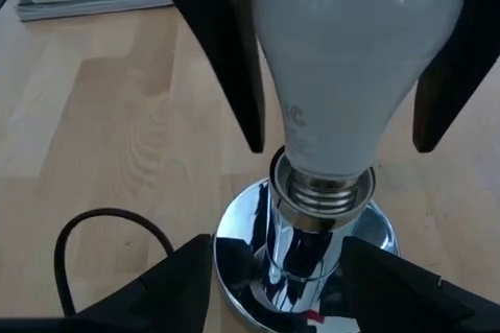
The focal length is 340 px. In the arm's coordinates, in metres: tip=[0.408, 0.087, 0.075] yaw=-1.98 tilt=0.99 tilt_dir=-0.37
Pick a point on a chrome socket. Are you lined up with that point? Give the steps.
Chrome socket: at (309, 277)
Going straight down, the gripper lands at: (272, 311)
Gap right in the picture: about 0.019 m
Gap up in the picture: about 0.014 m
Picture right, in the arm's axes = (cos(yaw), sin(yaw)) = (cos(-1.98), sin(-1.98)) = (-0.398, -0.917)
Picture up, in the arm's axes = (-sin(yaw), cos(yaw)) = (0.917, -0.398)
Move = gap right * picture right + gap up * picture up = 0.019 * (-0.398, -0.917) + 0.014 * (0.917, -0.398) = (0.005, -0.023) m
Goal = tip + move = (0.408, 0.087) + (0.005, -0.023) = (0.413, 0.064) m
Distance to move = sqrt(0.005^2 + (-0.023)^2) = 0.024 m
Lined up (within 0.02 m)? 0.024 >= 0.02, so no
